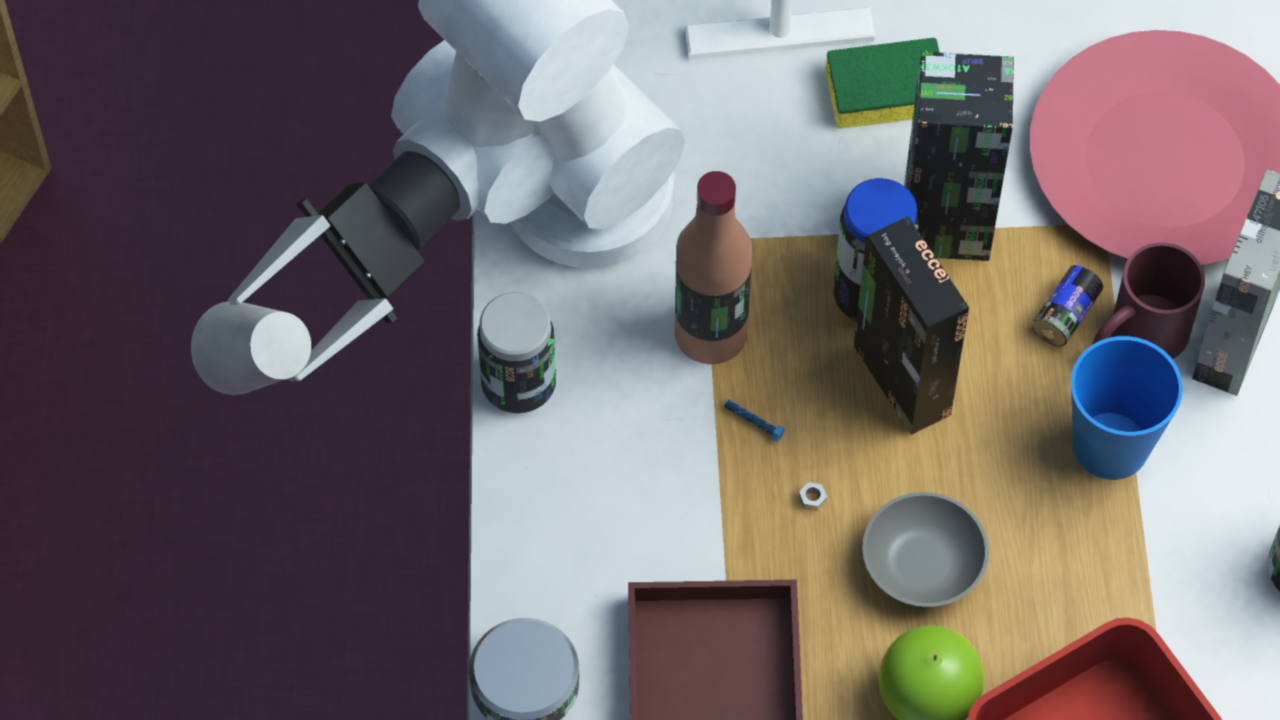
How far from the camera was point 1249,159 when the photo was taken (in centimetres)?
299.4

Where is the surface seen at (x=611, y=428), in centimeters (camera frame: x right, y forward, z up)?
(-2.3, 288.0, -5.5)

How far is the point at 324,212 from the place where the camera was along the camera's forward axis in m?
2.783

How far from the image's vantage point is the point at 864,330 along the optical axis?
2.868 metres

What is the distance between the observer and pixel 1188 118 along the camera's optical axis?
3.015 metres

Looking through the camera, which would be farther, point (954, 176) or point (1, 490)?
point (1, 490)

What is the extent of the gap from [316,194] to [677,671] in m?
1.298

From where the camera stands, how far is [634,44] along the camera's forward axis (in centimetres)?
305.4

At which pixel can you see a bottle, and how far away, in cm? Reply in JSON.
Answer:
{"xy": [713, 275], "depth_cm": 278.2}

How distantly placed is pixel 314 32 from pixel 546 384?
1.279m

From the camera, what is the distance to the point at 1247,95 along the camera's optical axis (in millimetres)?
3014

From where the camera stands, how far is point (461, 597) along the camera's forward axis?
3710mm

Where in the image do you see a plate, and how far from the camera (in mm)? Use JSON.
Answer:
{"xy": [1157, 141], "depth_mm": 3004}

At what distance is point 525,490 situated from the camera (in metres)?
2.854

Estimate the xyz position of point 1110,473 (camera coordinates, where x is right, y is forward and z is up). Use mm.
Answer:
(376, 2845, -91)

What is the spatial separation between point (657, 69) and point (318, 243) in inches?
37.42

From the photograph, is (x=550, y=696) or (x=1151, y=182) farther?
(x=1151, y=182)

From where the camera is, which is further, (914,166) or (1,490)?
(1,490)

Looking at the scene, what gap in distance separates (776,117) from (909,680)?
1.828 ft
